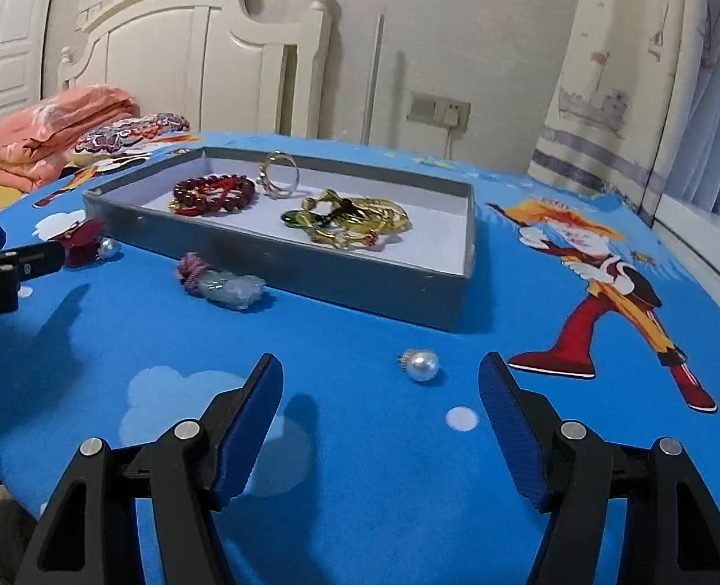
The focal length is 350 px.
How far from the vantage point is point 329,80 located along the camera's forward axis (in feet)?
3.032

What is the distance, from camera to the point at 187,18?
84.9 centimetres

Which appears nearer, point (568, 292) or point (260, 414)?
point (260, 414)

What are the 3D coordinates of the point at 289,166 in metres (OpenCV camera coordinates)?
(-0.072, -0.125, 0.333)

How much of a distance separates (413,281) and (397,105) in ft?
3.032

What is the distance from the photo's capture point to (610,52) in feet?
1.453

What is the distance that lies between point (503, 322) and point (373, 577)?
0.486 feet

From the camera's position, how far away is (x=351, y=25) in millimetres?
817

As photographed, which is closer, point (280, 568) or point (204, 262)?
point (280, 568)

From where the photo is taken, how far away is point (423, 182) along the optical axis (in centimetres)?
30.4

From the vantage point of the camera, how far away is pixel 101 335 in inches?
5.66

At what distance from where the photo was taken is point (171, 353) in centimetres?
14.4

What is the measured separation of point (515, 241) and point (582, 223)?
15.5 centimetres

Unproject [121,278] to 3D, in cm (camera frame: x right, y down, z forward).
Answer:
(-14.9, -0.6, 18.4)

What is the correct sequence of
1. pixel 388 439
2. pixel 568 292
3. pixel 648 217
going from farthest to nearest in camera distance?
pixel 648 217, pixel 568 292, pixel 388 439

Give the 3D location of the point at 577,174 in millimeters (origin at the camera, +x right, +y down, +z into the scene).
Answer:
(431, -231, 580)

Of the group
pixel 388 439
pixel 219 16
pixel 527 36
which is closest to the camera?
pixel 388 439

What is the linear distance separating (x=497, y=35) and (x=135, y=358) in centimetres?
105.7

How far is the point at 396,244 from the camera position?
24.6 centimetres

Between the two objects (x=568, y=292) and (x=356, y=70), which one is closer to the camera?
(x=568, y=292)

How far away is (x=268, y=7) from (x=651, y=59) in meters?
1.070

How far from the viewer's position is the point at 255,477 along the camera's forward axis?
0.103 m

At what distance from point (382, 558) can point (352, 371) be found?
0.265 feet
